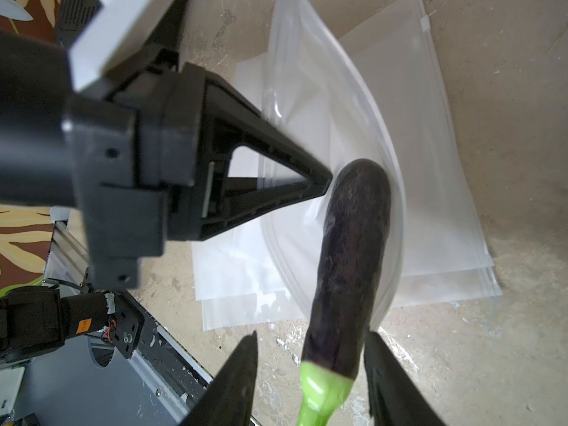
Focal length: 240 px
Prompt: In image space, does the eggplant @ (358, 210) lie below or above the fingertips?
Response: above

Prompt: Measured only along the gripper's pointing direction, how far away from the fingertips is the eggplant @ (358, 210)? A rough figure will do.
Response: 43 mm

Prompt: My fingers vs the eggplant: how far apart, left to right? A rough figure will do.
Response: 24 mm right

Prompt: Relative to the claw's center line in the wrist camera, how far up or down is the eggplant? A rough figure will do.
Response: 36 mm up

